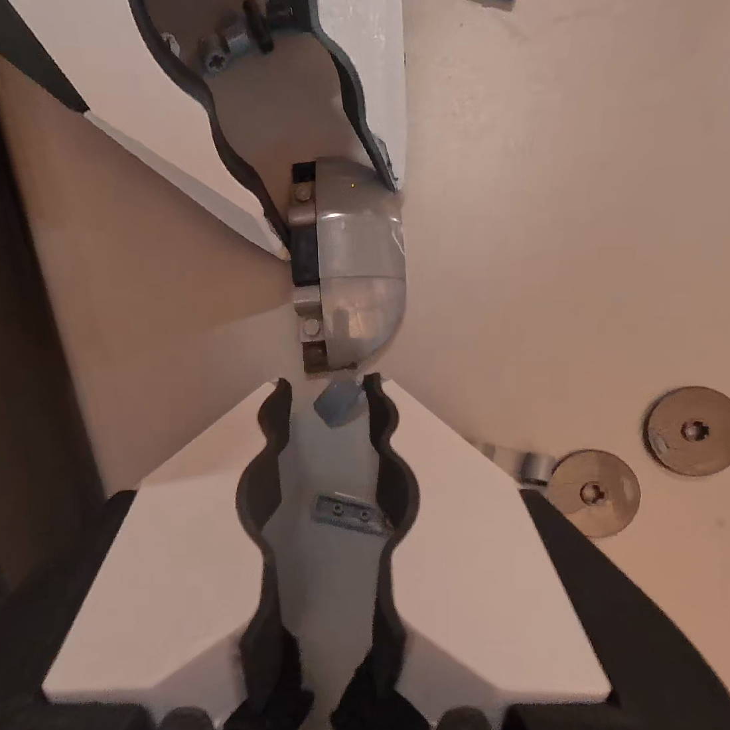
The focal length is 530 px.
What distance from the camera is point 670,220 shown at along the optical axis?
162mm

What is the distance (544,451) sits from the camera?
15.4 cm

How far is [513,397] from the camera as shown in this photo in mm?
158

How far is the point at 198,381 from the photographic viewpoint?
0.168 meters

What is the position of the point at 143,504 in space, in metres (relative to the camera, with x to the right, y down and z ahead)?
(-0.038, 0.024, 0.085)

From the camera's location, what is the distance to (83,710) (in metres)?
0.054

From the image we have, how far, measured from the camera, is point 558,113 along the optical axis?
0.171m

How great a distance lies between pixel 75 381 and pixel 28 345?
0.018m

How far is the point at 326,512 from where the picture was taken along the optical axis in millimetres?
155

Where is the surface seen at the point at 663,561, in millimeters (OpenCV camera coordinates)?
(80, 55, 145)

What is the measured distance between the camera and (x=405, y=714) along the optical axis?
0.471ft

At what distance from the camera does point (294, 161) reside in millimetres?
178

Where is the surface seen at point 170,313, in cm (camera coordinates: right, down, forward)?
(-6.4, -1.5, 17.3)
